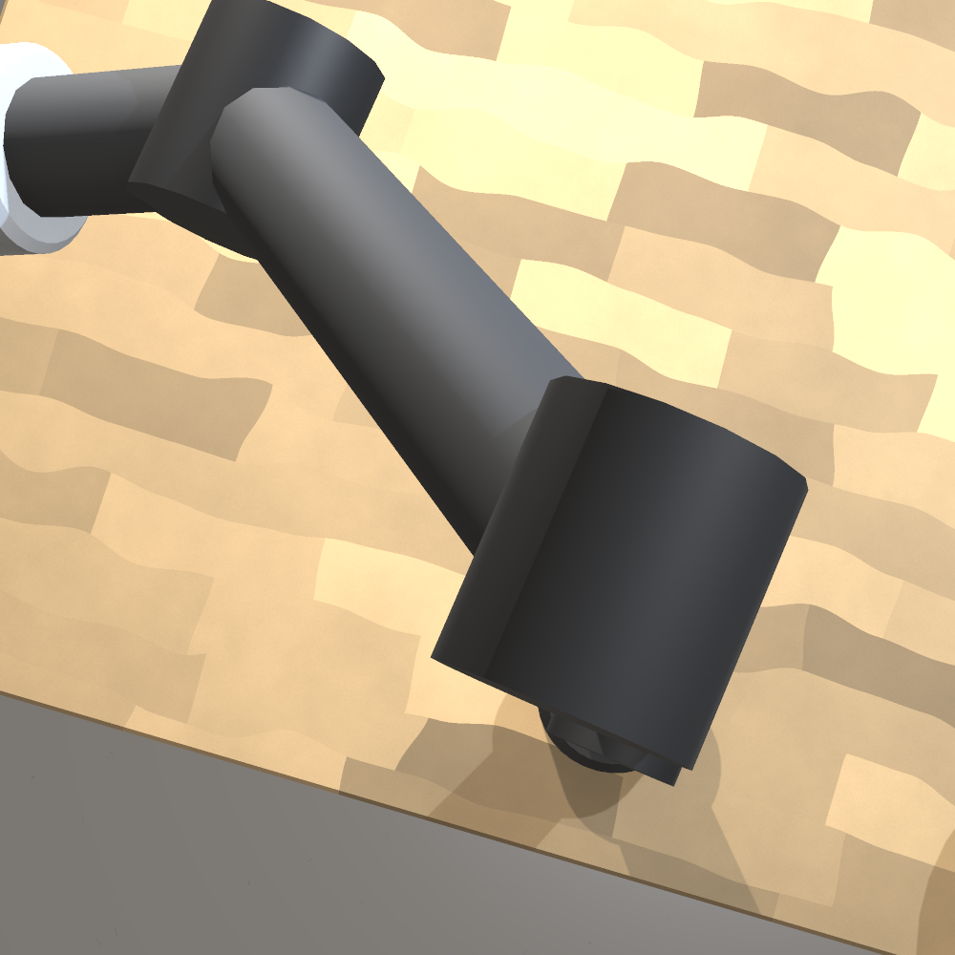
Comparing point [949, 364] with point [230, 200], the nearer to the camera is point [230, 200].
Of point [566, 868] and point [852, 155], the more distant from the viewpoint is point [566, 868].
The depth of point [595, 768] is 91.8 centimeters.
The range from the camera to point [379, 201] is 48.1 centimeters.
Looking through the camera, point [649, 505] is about 36.2 centimeters away.
